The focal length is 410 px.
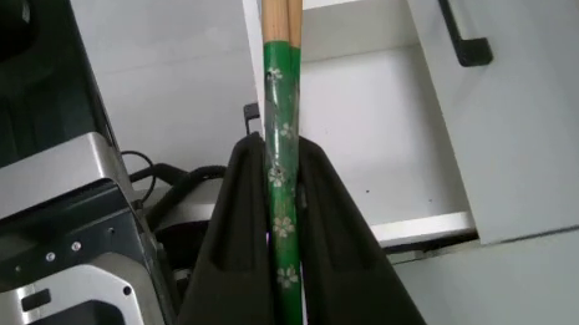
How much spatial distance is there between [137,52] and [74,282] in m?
0.936

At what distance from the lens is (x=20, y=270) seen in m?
0.348

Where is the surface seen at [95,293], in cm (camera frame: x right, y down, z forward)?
(-16.4, 11.1, 32.5)

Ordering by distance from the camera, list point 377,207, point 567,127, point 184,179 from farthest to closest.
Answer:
point 184,179
point 377,207
point 567,127

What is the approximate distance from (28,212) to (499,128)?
41.0 centimetres

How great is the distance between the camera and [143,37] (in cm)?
113.7

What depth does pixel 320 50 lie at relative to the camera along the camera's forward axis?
0.632 m

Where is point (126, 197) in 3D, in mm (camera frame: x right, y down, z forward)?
(-154, 33, 366)

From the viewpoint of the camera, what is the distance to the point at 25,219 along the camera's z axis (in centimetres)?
34.2

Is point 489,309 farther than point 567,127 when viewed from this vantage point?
Yes

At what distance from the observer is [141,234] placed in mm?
372

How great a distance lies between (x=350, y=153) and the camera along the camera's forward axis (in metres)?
0.616

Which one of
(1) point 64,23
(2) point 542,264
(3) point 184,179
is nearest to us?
(2) point 542,264

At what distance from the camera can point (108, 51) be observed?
44.79 inches

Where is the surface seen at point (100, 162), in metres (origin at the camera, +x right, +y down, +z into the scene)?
(-0.173, 0.000, 0.352)

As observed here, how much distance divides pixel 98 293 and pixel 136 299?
33 millimetres

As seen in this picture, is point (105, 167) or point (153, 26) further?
point (153, 26)

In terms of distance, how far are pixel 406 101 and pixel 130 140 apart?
2.418ft

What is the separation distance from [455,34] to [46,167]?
37.7cm

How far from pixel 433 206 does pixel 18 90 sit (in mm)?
531

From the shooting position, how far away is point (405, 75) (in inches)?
25.41

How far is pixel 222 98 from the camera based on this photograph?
1.053m

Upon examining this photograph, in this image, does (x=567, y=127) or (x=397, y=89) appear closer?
(x=567, y=127)
